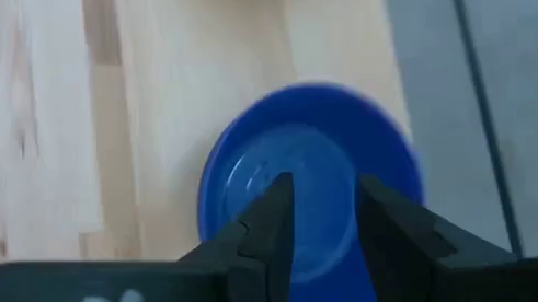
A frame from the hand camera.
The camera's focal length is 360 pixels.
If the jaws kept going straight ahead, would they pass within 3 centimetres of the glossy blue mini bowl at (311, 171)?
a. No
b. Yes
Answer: a
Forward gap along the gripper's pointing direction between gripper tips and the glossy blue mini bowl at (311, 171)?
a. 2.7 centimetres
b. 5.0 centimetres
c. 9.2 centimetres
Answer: c
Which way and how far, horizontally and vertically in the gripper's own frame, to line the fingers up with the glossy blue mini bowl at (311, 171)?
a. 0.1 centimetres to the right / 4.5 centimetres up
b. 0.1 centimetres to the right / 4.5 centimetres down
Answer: b
